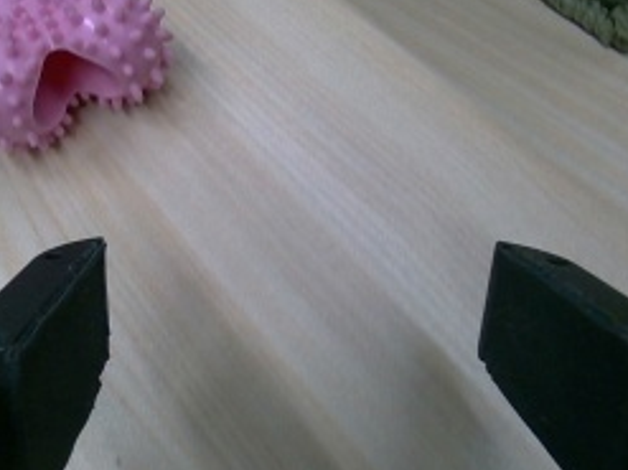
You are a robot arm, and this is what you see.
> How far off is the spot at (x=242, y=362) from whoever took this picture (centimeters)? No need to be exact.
12
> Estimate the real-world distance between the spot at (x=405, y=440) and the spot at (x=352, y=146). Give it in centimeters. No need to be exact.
7
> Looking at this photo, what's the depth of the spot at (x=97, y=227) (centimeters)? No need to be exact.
14
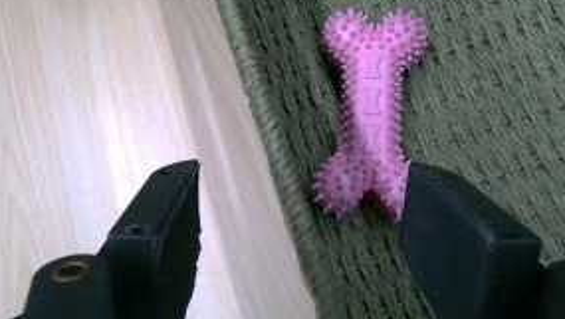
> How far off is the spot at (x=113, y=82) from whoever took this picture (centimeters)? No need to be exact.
28
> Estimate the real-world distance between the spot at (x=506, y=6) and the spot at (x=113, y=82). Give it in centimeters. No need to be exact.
25
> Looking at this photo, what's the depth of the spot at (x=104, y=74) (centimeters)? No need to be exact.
29
